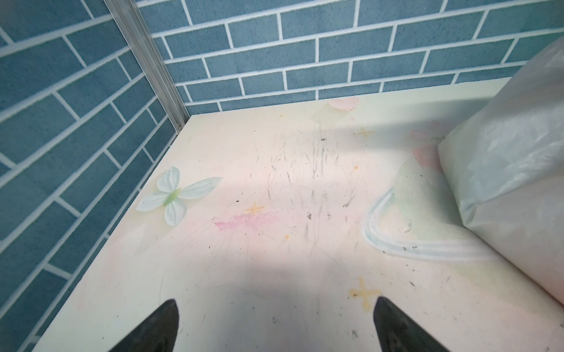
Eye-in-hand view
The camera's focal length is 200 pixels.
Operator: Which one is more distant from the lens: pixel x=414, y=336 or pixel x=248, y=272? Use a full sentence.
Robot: Of pixel x=414, y=336 and pixel x=248, y=272, the one with the larger depth is pixel x=248, y=272.
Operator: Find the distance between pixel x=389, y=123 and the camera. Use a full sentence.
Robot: The camera depth at pixel x=389, y=123 is 11.8 in.
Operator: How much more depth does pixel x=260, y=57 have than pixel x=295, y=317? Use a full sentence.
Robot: Depth-wise, pixel x=260, y=57 exceeds pixel x=295, y=317 by 8.2 in.
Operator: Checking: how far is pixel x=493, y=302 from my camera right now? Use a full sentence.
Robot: The range from the camera to pixel x=493, y=302 is 5.8 in.
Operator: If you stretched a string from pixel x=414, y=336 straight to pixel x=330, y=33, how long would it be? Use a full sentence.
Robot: The segment joining pixel x=414, y=336 and pixel x=330, y=33 has a length of 15.7 in.
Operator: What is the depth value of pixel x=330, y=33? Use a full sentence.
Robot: Pixel x=330, y=33 lies at roughly 13.1 in from the camera.
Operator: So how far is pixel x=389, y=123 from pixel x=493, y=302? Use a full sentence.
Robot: A string stretched from pixel x=389, y=123 to pixel x=493, y=302 would measure 9.2 in.
